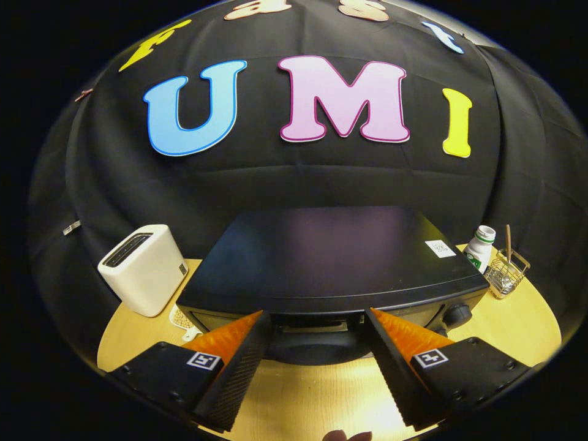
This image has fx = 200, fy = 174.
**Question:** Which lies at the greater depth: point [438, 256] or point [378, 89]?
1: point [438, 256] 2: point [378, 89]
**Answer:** 2: point [378, 89]

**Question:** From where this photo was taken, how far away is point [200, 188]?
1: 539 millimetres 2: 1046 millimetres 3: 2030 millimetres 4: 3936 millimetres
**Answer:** 1: 539 millimetres

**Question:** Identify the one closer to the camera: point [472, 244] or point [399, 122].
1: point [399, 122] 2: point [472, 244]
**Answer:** 2: point [472, 244]

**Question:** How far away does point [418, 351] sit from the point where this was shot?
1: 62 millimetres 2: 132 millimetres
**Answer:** 1: 62 millimetres

